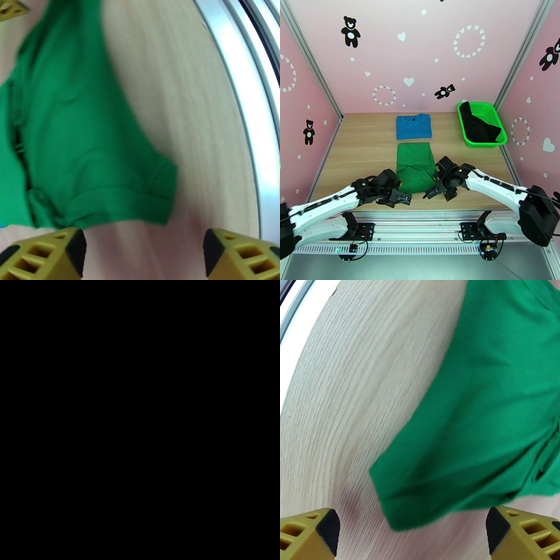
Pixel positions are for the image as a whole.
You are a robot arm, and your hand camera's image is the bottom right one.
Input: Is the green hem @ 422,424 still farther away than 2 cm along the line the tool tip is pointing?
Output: Yes.
